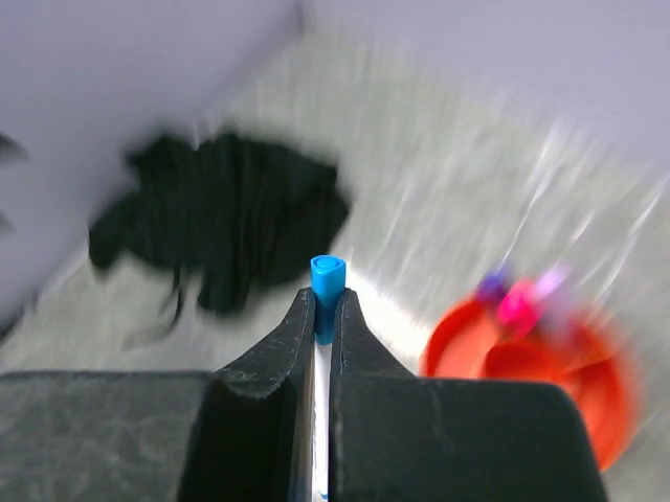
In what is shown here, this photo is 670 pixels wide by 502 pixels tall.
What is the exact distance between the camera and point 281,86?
0.605 m

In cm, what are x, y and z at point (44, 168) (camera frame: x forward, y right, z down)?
(54.9, -40.2, -10.8)

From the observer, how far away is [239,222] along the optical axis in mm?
478

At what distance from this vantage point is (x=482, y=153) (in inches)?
18.91

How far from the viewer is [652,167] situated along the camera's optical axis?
422mm

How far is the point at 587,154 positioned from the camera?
44.5 cm

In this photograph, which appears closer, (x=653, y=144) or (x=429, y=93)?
(x=653, y=144)

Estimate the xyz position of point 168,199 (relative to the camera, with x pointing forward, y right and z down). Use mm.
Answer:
(514, -219, -62)

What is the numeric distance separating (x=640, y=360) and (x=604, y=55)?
0.923 ft

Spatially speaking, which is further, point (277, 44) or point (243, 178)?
point (277, 44)

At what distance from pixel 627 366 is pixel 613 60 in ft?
0.920

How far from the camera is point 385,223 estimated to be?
0.483 m

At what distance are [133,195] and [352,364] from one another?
557mm

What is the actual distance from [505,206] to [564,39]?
0.170m

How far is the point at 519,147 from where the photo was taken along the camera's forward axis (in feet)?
1.540

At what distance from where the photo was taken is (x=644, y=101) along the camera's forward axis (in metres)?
0.385

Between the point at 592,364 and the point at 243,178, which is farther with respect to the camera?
the point at 243,178

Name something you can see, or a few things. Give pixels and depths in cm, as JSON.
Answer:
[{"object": "slim pen", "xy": [327, 276], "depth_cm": 13.4}]
